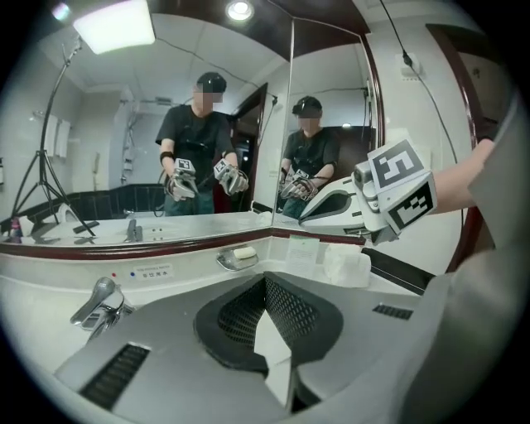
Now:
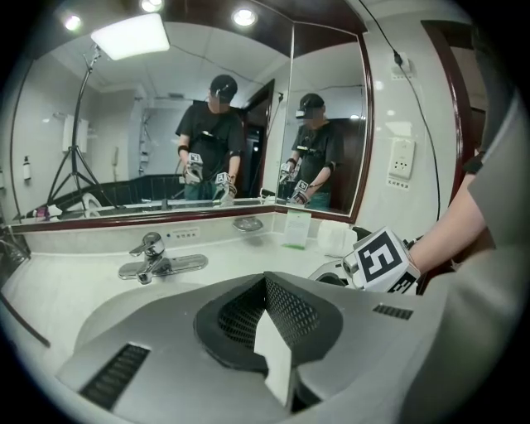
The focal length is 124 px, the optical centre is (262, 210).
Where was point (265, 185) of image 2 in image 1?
[257, 198]
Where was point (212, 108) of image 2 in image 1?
[196, 110]
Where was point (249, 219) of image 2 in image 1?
[241, 248]
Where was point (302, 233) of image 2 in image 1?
[309, 265]
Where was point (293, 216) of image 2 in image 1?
[297, 243]
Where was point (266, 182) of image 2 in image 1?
[258, 194]
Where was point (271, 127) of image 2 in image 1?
[263, 134]
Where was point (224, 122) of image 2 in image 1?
[210, 125]
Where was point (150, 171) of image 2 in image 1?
[133, 179]
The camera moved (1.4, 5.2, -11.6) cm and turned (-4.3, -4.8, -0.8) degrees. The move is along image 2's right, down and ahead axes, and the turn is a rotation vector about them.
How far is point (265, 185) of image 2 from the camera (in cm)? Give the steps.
Match in image 1: (257, 198)
Lens distortion: small
Without the rotation = (257, 198) rotated by (4.3, 4.8, 0.8) degrees = (268, 189)
Shift in y = 189 − 185 = 4 px, too small to triangulate
Depth by eye ≈ 113.7 cm
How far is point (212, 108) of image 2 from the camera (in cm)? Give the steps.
Match in image 1: (196, 110)
Lens distortion: too large to triangulate
Depth by eye ≈ 74.1 cm
